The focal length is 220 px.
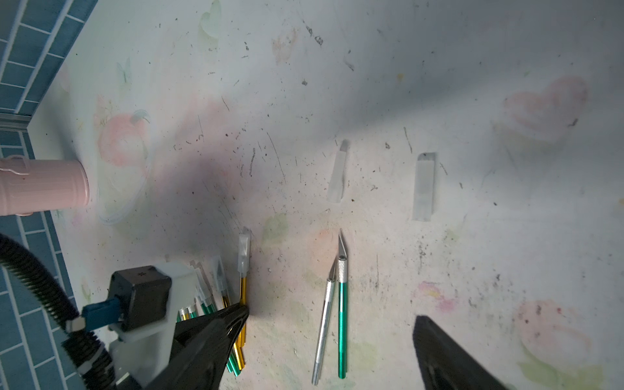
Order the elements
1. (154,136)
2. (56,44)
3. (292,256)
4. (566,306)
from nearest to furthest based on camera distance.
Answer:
(566,306) → (292,256) → (154,136) → (56,44)

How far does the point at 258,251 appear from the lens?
252 millimetres

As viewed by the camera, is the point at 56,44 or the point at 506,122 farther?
the point at 56,44

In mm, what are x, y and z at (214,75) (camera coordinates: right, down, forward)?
(-111, -132, 245)

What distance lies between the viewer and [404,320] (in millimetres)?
187

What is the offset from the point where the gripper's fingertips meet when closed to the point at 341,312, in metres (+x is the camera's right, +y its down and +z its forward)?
(0.025, 0.047, 0.112)

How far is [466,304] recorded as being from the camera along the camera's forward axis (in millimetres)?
164

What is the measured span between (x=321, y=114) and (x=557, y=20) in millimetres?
151

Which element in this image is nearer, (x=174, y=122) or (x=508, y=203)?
(x=508, y=203)

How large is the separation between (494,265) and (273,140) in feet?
0.673

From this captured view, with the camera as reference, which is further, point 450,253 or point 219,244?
point 219,244

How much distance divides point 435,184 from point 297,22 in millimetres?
173

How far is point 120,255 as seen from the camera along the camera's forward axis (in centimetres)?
41.7

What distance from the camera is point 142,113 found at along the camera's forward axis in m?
0.318

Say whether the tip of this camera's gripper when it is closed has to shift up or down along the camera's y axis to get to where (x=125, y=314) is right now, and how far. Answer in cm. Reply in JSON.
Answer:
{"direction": "down", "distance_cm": 2.4}

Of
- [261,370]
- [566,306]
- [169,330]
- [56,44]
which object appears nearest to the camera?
[566,306]

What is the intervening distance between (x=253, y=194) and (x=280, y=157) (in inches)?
2.12

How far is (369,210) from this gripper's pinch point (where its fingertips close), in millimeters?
112

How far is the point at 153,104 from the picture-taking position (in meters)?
0.304

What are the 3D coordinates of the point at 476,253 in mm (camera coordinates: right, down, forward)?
(116, 34, 156)

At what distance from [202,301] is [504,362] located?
322 mm

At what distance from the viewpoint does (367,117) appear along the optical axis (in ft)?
0.581

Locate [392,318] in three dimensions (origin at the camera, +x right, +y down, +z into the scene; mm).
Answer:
(68, 94, 191)

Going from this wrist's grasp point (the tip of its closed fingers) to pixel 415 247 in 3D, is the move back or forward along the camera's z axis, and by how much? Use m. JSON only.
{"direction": "forward", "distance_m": 0.079}

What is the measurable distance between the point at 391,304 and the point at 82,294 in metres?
0.760

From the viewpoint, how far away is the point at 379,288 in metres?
0.193

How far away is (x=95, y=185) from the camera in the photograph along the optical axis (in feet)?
1.394
